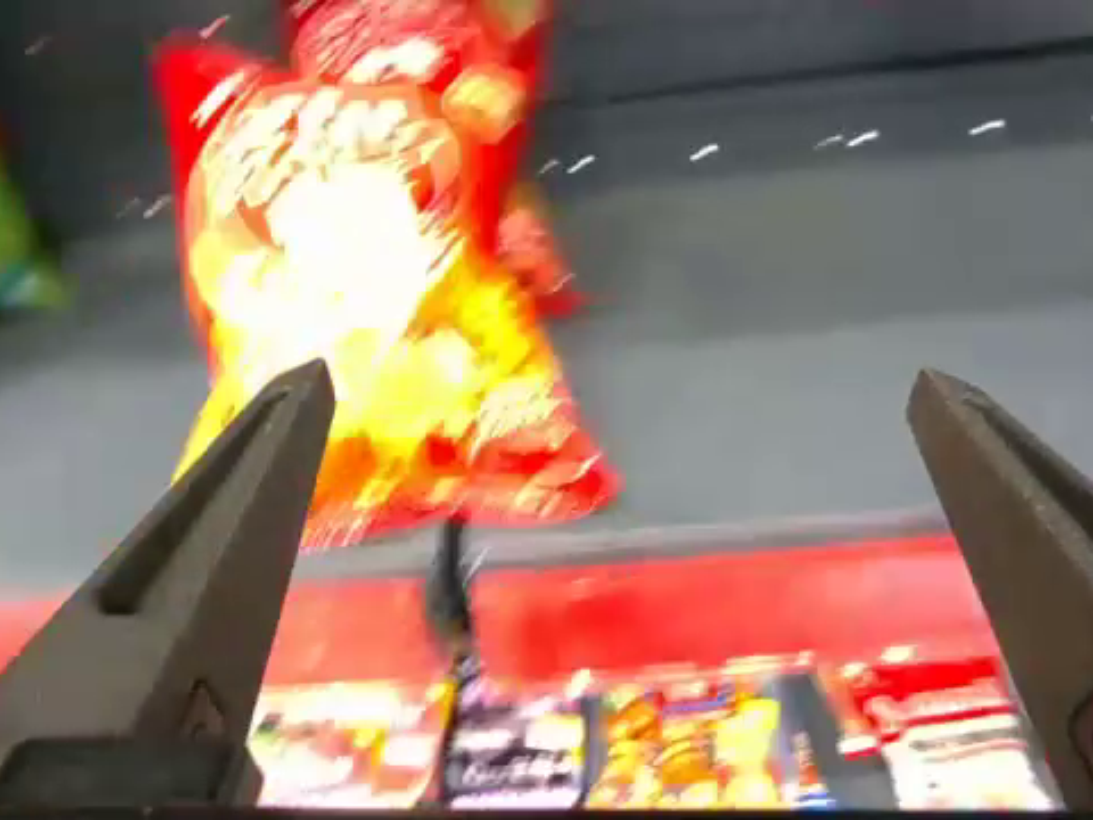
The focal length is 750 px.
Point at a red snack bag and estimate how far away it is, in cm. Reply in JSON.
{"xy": [340, 272], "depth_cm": 22.8}
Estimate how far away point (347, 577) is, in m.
0.235
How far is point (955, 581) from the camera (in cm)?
22.8
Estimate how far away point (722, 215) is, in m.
0.404
